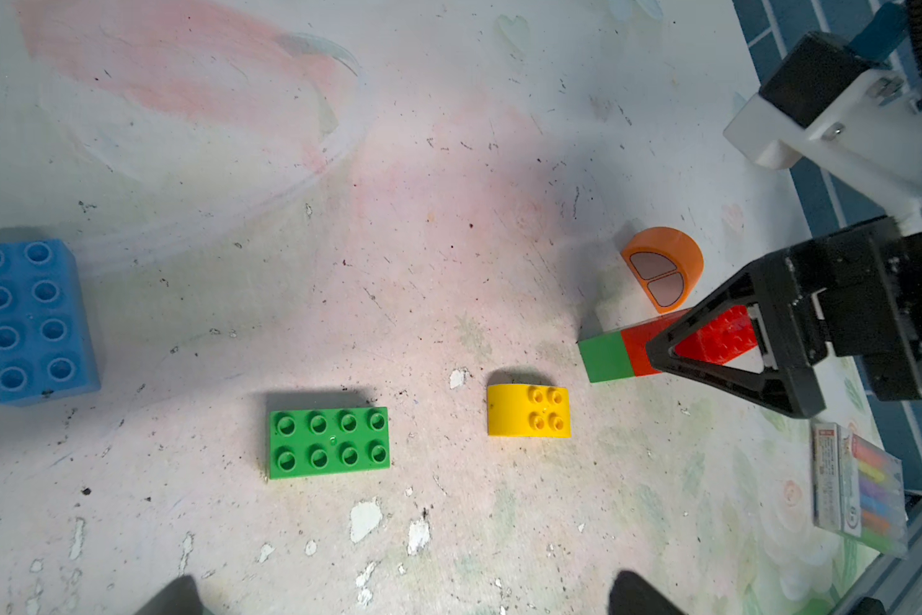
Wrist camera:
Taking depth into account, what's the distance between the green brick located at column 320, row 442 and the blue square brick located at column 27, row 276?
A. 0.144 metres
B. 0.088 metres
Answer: A
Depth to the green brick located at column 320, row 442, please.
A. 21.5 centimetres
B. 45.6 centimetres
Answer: A
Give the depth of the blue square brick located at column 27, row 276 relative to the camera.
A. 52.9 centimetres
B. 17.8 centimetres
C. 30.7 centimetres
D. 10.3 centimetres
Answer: B
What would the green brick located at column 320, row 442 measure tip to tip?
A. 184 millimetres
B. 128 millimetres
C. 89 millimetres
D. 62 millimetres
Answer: D
